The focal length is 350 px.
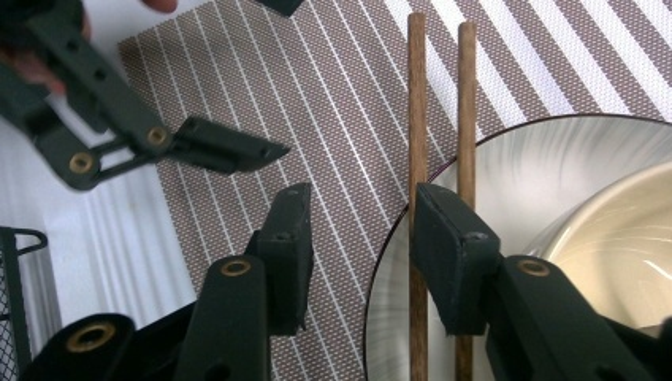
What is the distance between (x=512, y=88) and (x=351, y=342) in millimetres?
149

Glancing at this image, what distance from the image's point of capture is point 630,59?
0.565ft

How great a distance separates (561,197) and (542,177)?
1.3 cm

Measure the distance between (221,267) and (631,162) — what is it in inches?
6.70

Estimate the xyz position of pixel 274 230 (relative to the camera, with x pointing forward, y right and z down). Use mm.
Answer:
(76, -13, 9)

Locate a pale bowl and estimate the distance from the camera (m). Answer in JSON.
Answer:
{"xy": [626, 230], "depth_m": 0.129}

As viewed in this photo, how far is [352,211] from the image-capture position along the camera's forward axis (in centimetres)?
17.1

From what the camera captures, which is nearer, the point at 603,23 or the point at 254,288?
the point at 254,288

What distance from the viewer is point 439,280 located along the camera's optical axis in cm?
8.1

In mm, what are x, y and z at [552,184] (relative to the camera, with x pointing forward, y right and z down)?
(154, 98, -2)

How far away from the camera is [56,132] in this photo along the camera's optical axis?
9.5 cm

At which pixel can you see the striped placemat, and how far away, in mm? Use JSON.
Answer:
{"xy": [333, 88], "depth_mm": 185}

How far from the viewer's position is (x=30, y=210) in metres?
0.19

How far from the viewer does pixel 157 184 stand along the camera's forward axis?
0.606 ft

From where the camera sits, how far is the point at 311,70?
189 millimetres

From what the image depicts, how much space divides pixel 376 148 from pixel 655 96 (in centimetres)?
13.8

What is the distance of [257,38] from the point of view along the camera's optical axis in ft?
0.64

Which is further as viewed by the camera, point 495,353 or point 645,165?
point 645,165

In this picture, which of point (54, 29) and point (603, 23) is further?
point (603, 23)
